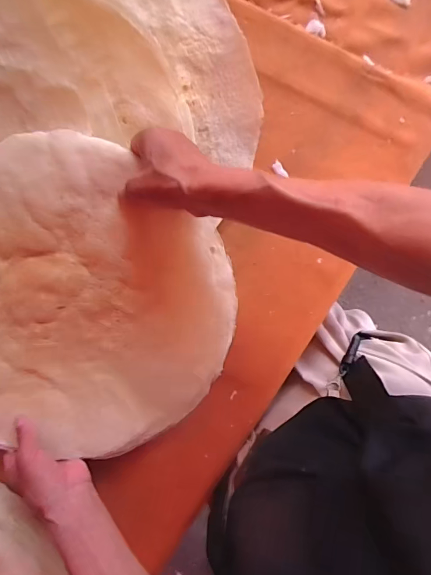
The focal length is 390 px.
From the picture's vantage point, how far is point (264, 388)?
0.47 metres

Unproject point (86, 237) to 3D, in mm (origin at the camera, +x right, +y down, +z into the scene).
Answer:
(-143, -54, 424)

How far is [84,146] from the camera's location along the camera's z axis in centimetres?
39.2

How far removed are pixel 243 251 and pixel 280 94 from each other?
17.1cm

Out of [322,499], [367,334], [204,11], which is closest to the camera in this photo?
[322,499]

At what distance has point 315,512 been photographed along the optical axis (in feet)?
0.93

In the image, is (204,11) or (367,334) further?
(367,334)

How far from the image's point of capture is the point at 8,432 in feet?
1.46

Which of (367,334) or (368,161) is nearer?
(368,161)

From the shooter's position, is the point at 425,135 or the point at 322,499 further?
the point at 425,135

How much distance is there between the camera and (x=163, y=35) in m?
0.42

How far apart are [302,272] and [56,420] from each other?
330 mm

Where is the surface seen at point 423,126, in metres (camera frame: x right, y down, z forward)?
(0.212, -0.165, 0.432)

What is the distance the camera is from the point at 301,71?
0.43m

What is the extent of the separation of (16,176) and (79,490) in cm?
34.2

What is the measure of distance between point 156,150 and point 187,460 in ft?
1.16

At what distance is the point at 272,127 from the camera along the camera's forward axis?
441 millimetres

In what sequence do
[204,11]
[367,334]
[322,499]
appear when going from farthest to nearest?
[367,334] > [204,11] > [322,499]

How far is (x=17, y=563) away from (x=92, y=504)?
0.445ft

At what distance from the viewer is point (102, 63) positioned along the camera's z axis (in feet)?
1.35

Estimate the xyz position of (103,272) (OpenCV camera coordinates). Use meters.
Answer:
(-0.126, -0.016, 0.430)

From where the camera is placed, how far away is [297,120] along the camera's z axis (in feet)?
1.44

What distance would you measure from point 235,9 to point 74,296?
353 millimetres
